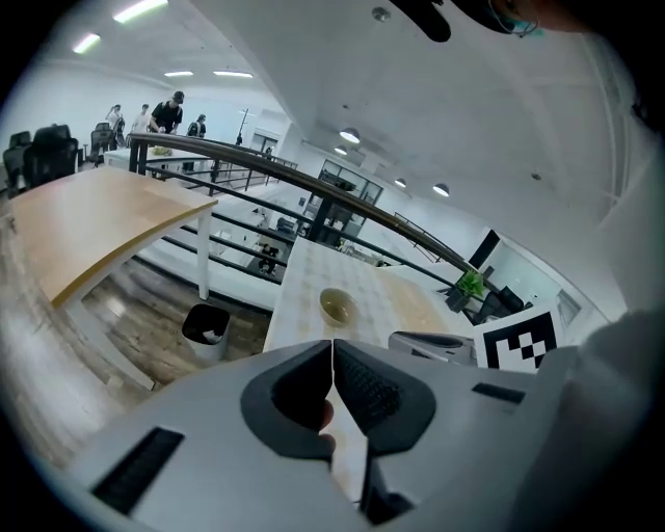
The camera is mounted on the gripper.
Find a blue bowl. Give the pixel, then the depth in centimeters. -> This photo doesn't show any blue bowl.
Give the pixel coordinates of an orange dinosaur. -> I'd need a view that shows the orange dinosaur, and this one doesn't.
